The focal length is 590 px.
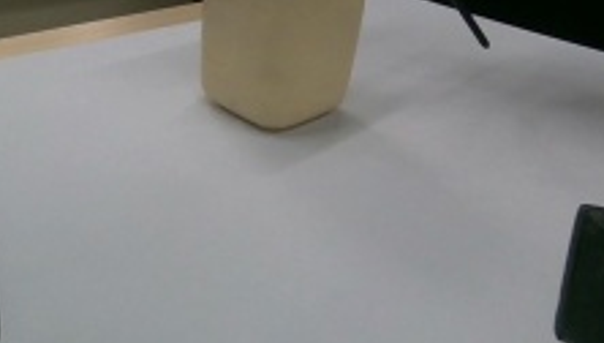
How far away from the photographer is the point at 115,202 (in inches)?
11.46

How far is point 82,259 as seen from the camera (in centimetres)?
25.2

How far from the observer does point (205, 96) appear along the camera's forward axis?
0.413 m

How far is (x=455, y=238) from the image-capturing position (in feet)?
1.019

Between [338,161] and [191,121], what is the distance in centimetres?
9.9

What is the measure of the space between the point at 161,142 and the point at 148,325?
14.9 cm

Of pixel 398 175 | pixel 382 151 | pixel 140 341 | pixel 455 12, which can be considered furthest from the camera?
pixel 455 12

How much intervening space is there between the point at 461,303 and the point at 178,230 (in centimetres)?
13.3

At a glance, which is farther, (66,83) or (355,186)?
(66,83)

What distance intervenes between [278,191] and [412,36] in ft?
1.046

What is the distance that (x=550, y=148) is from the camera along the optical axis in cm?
41.8

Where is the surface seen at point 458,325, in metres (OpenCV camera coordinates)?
(0.064, 0.064, 0.256)

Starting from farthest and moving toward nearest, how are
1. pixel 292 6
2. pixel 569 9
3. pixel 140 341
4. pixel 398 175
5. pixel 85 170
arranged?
pixel 569 9
pixel 398 175
pixel 292 6
pixel 85 170
pixel 140 341

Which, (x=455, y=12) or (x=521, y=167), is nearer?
(x=521, y=167)

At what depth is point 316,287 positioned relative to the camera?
0.262 m

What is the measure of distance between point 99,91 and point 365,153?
0.187 metres

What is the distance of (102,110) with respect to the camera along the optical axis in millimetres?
376

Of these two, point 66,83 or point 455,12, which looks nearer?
point 66,83

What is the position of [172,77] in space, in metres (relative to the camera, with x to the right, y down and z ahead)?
(-0.098, -0.071, 0.437)

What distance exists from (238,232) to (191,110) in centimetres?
13.6

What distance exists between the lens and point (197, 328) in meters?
0.229

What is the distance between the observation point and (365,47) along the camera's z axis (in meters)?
0.546

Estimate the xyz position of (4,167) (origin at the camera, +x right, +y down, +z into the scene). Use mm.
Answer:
(-163, -2, 302)
